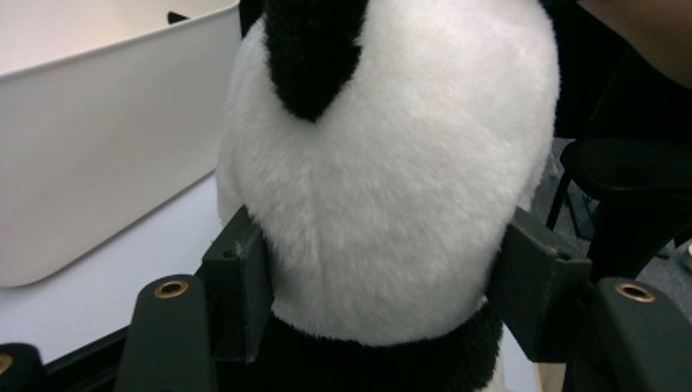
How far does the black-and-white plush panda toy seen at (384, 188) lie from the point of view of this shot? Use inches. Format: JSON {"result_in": 3.7}
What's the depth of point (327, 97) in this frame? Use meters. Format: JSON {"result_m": 0.093}
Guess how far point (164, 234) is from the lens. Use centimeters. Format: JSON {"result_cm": 29.6}
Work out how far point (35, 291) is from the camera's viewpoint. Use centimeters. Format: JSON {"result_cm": 25.1}
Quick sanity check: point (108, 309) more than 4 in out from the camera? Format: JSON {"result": true}
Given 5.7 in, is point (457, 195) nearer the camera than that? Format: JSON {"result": true}
